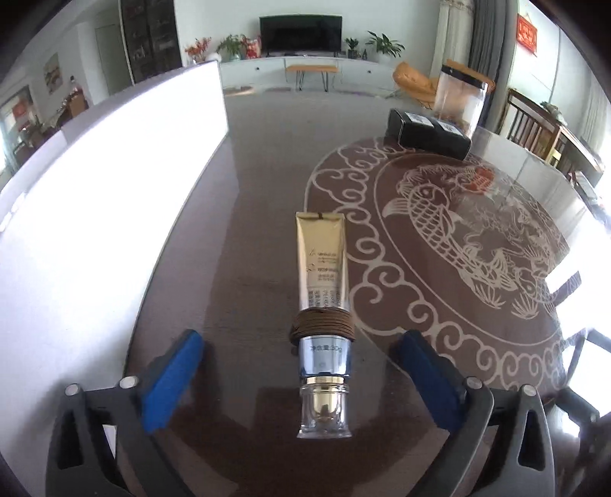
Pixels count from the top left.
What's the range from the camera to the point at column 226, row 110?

12.9 inches

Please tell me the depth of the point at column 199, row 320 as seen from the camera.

4.9 inches

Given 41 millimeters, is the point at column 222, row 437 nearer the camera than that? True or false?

False

